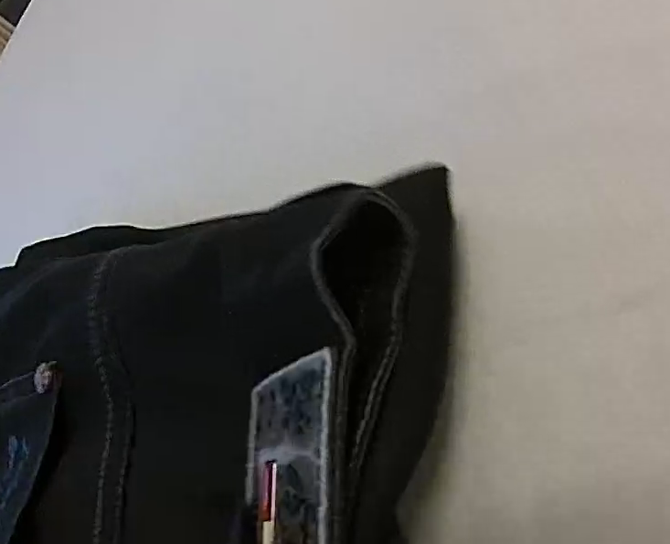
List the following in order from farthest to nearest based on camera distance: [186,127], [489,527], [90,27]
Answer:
1. [90,27]
2. [186,127]
3. [489,527]

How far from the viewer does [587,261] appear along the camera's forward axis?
14.3 cm

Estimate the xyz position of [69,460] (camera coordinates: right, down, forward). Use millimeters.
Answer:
(-93, 63, 173)

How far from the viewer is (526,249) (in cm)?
15.3

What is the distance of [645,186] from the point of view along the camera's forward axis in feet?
0.475

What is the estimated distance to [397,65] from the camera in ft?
0.709

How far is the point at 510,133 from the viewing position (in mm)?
175

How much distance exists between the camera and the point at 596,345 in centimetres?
13.1

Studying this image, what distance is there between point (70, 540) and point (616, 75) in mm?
241

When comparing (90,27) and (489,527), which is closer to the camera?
(489,527)

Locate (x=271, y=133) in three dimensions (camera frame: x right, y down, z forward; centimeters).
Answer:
(-2.6, -5.8, 23.0)

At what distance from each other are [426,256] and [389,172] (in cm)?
5.0

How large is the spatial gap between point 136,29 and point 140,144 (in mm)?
159

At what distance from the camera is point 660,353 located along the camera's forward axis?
0.122 m

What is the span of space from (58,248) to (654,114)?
0.255m

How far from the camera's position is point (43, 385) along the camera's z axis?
0.188 meters

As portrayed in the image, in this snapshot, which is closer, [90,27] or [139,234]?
[139,234]

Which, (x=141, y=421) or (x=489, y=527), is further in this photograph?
(x=141, y=421)

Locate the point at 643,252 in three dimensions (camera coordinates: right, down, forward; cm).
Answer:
(8.2, -0.8, 13.6)

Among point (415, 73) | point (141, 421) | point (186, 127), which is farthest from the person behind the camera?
point (186, 127)

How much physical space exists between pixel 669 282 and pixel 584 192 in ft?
0.122

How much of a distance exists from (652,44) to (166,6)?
1.084 feet

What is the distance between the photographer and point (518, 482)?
12.3 cm
